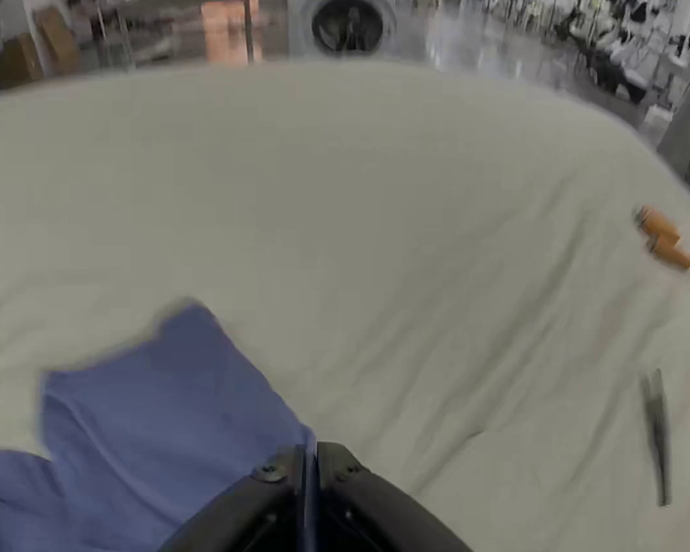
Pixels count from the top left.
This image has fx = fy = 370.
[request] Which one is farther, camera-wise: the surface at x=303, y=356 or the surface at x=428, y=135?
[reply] the surface at x=428, y=135
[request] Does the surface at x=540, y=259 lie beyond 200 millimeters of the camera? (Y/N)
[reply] Y
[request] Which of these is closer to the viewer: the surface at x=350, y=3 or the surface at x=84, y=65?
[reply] the surface at x=350, y=3
